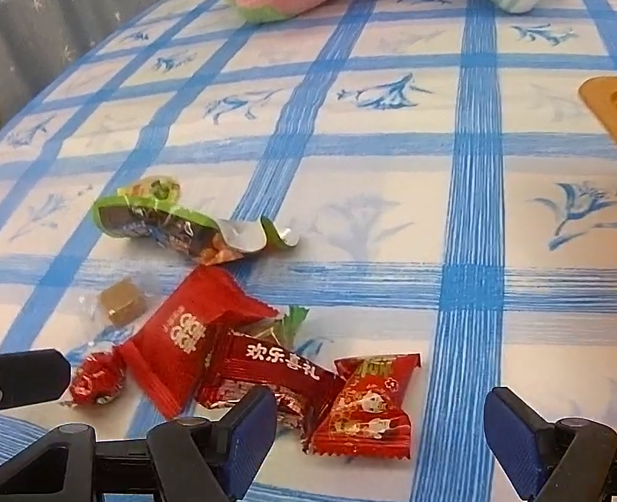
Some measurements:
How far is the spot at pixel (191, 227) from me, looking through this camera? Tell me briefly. The spot at pixel (191, 227) sits about 0.261m away.
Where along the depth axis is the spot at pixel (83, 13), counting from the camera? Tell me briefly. Approximately 0.842m.
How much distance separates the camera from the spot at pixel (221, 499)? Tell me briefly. Looks like 0.070m.
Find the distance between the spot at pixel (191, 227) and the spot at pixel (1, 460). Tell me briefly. Best guess: 0.152m.
